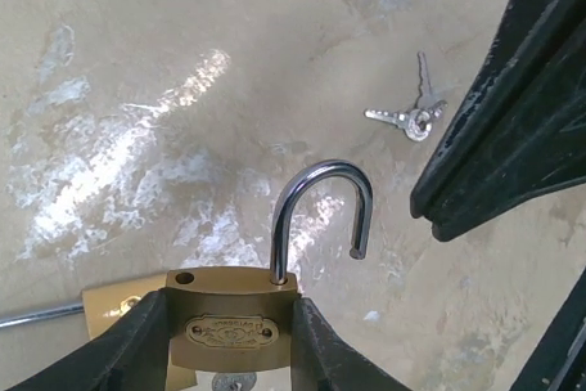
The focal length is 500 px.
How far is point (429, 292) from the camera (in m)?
0.30
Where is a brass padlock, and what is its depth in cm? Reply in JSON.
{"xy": [230, 328], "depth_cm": 14.2}
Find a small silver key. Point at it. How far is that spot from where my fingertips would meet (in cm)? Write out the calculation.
Where the fingertips would meet: pixel (229, 305), depth ≈ 14.8 cm
Small silver key: pixel (234, 389), depth ≈ 16.5 cm
Ahead = object depth − fingertip depth = 16.5 − 14.8 = 1.7 cm
Right of the fingertips ≈ 0.1 cm
Down from the fingertips ≈ 3.0 cm
Total distance = √(ahead² + right² + down²) = √(1.7² + 0.1² + 3.0²) = 3.4 cm
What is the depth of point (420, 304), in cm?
30.1
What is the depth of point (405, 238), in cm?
30.1
